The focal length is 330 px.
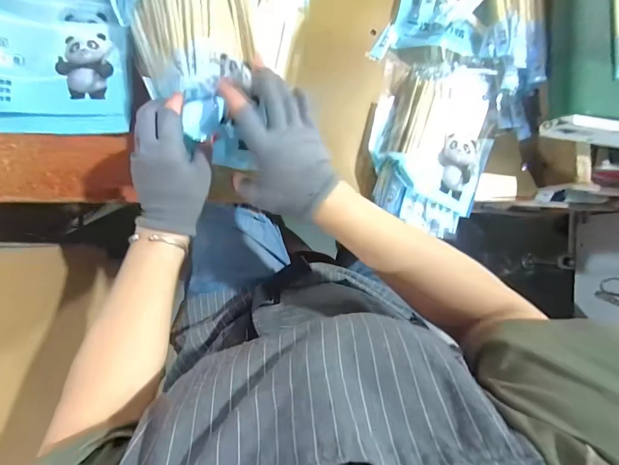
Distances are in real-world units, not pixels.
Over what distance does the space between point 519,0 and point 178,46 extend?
0.47 meters

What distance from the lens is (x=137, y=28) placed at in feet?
1.35

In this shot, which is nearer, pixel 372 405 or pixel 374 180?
pixel 372 405

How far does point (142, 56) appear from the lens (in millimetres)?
409

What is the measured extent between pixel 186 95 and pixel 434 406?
0.38 m

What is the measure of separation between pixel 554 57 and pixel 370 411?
1.659 feet

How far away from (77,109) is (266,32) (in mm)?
269

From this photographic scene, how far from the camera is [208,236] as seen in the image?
1.564 ft

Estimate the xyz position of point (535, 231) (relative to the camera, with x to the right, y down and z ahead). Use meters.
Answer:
(0.740, -0.002, 1.076)

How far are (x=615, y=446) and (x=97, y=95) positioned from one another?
1.916 ft

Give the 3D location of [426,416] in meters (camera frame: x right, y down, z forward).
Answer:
(0.069, 0.108, 0.194)

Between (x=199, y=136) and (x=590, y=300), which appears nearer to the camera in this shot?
(x=199, y=136)

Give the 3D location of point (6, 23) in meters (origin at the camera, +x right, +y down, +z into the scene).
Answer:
(-0.391, -0.270, 0.424)

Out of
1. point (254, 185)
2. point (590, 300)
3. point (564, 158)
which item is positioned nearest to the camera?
point (254, 185)

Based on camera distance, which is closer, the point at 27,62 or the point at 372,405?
the point at 372,405

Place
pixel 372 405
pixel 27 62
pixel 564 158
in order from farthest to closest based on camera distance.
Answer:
pixel 564 158, pixel 27 62, pixel 372 405

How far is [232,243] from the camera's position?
1.579 feet

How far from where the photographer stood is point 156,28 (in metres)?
0.40

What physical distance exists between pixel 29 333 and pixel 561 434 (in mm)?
546

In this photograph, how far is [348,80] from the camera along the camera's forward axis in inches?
24.53

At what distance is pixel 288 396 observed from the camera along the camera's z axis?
0.20 meters

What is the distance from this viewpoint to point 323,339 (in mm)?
245

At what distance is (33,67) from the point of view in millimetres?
423
